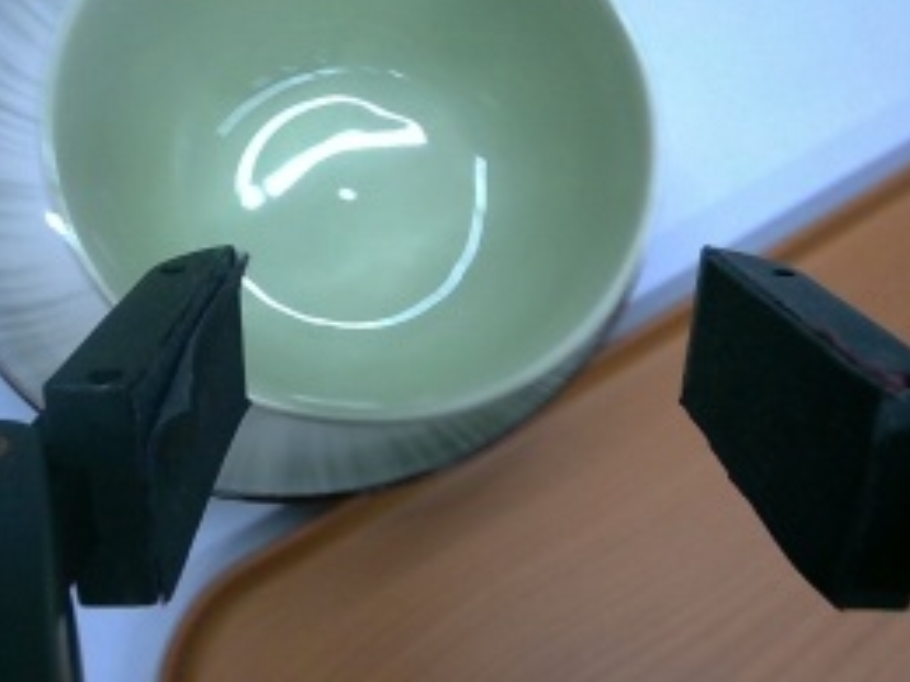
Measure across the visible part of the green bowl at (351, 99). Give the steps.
True size ≈ 13.0 cm
Edge pixels: (47, 136), (649, 136)
Size in the image = 649 - 47 = 602 px
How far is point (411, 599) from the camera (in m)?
0.19
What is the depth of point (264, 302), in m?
0.20
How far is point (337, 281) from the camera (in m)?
0.21
